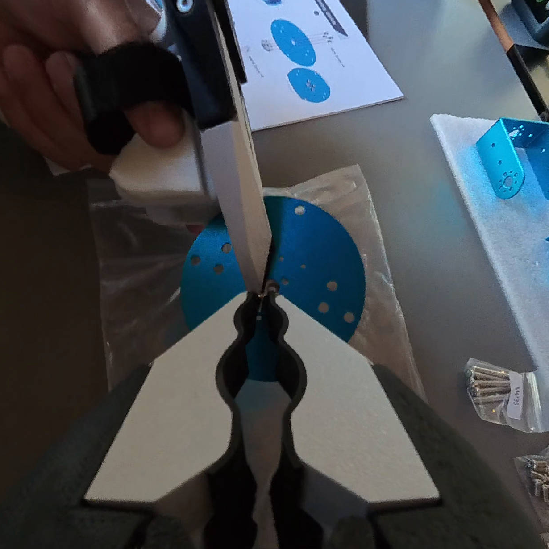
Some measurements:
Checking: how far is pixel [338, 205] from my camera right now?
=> It's about 248 mm away.
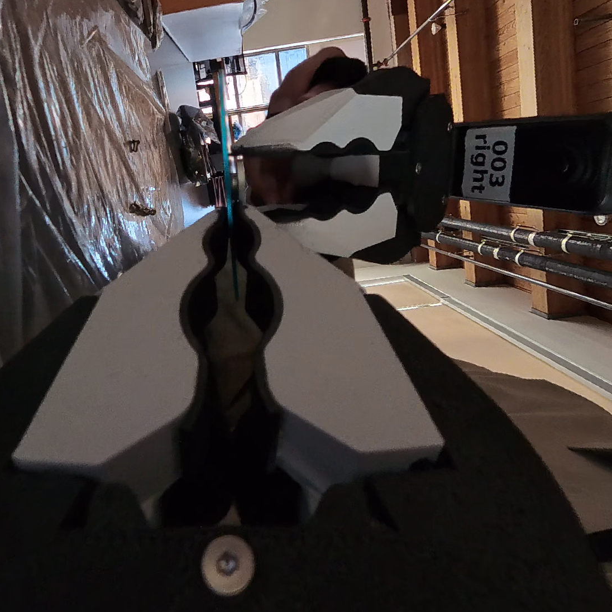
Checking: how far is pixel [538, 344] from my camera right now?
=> It's about 3590 mm away.
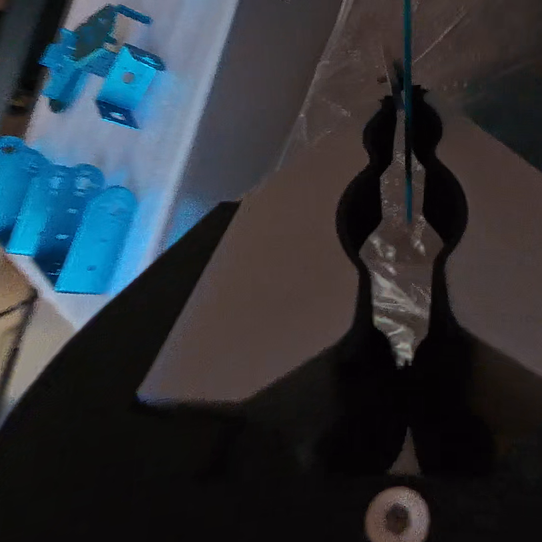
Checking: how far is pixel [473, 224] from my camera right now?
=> It's about 85 mm away.
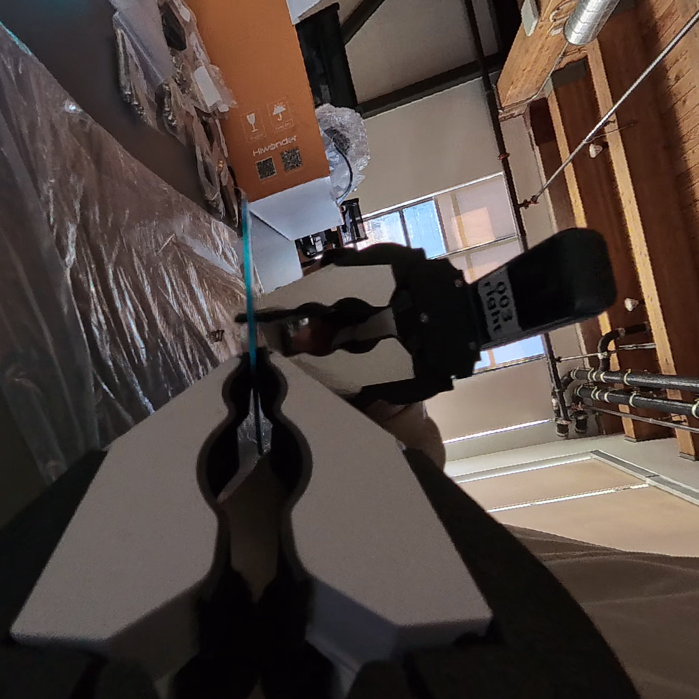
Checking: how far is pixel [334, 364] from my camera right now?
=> It's about 265 mm away.
